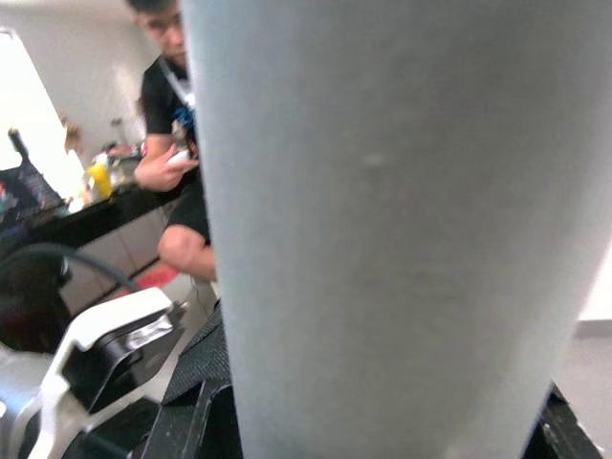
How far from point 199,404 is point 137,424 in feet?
0.495

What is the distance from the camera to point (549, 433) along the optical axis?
60mm

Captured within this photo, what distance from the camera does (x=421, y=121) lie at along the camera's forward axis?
4.3 centimetres

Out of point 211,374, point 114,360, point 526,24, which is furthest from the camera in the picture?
point 114,360

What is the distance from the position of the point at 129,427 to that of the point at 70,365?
0.132 feet

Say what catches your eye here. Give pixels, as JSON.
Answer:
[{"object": "person", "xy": [166, 163]}]

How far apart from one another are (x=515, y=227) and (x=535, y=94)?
0.049 feet

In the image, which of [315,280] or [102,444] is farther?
[102,444]

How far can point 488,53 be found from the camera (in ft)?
0.137

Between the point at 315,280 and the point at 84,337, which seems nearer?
the point at 315,280

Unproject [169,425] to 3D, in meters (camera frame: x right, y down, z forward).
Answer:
(-0.022, 0.032, 0.061)

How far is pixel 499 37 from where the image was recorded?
0.041 meters

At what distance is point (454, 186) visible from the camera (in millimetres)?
44

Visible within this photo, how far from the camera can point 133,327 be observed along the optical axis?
173 mm

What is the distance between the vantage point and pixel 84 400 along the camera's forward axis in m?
0.173

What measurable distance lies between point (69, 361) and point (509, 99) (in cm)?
19.9

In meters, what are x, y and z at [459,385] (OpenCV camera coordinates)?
(0.020, 0.021, 0.051)

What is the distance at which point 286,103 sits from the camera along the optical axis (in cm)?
4.4
